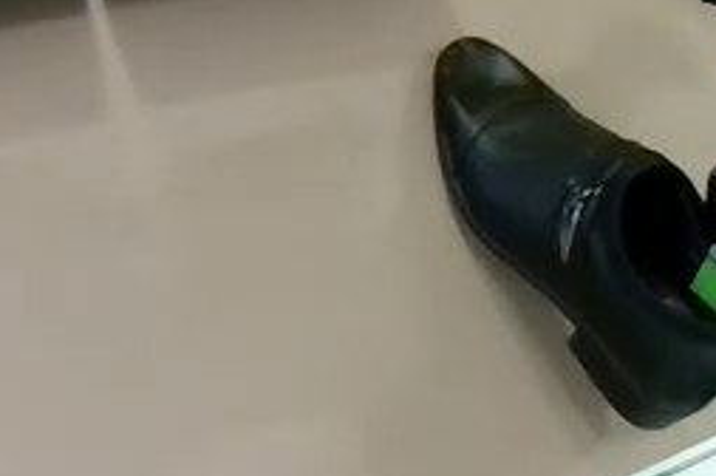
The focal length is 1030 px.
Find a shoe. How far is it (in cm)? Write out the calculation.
Pixel: (575, 205)
Edge pixels: (519, 272), (662, 157)
Span in pixels = sqrt((662 - 519)**2 + (272 - 157)**2) = 184 px
Physical span ~ 10.3 cm
Distance from the camera = focal length * physical span / span in pixels = 1030 * 10.3 / 184 = 57.7 cm
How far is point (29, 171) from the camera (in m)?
0.501
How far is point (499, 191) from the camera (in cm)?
57.1
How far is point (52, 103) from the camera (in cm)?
51.5
